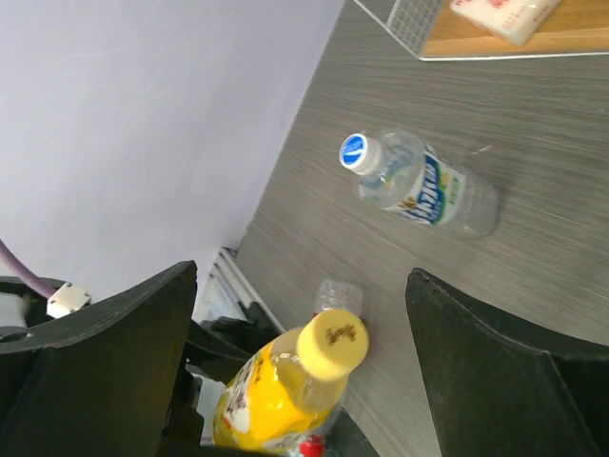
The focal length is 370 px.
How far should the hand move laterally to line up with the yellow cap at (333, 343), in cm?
right by 1.5cm

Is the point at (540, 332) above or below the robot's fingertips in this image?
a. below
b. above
a

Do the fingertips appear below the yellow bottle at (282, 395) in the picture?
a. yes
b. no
b

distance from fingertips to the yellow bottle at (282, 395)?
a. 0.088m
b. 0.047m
a

